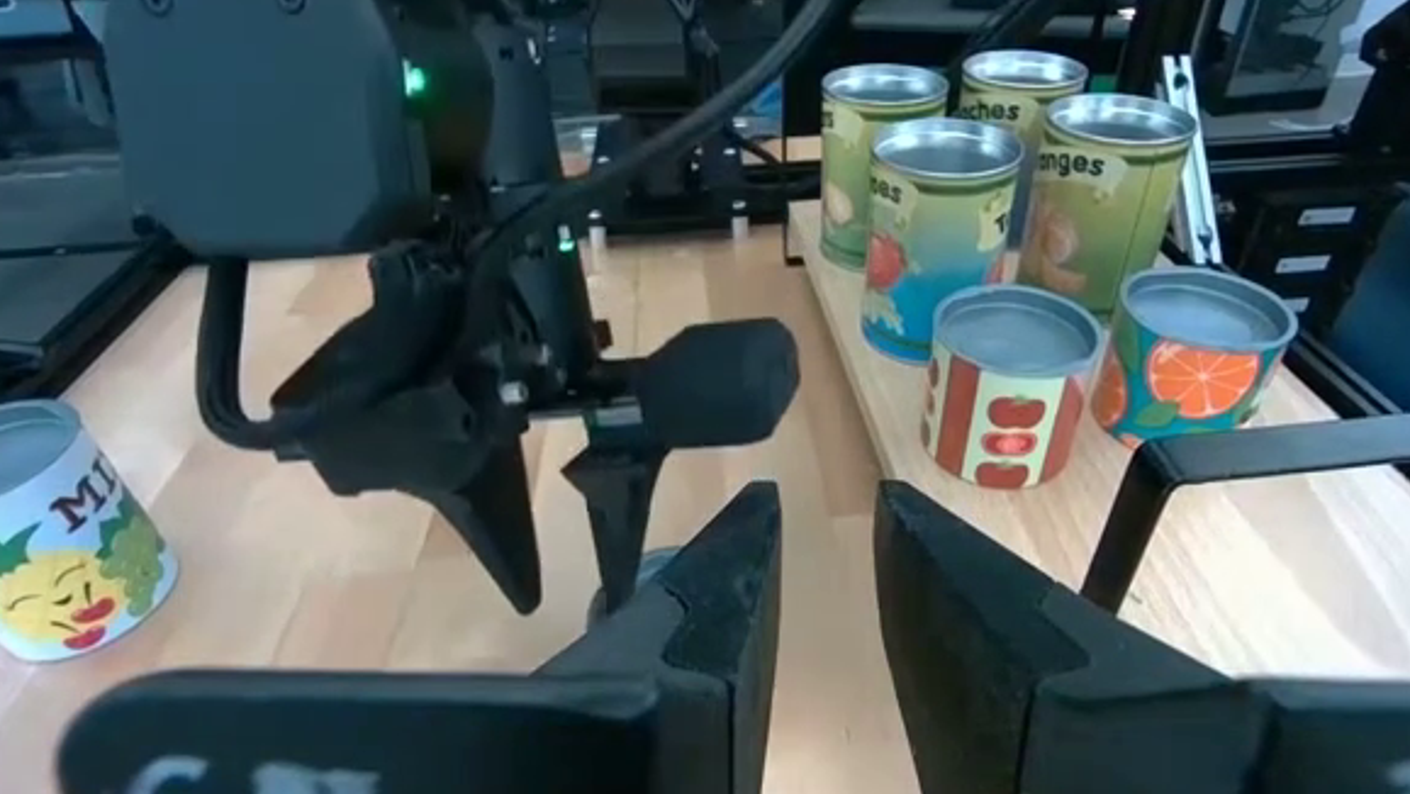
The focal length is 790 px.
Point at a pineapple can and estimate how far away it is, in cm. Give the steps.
Position in the image: (69, 556)
Edge pixels: (70, 410), (70, 656)
Size in pixels = 656 - 410 = 246 px
True size ≈ 9.9 cm
Depth = focal length · true size / size in pixels = 790 · 9.9 / 246 = 31.8 cm
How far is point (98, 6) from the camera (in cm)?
147.6
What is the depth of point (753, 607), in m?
0.070
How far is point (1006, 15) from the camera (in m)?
0.539
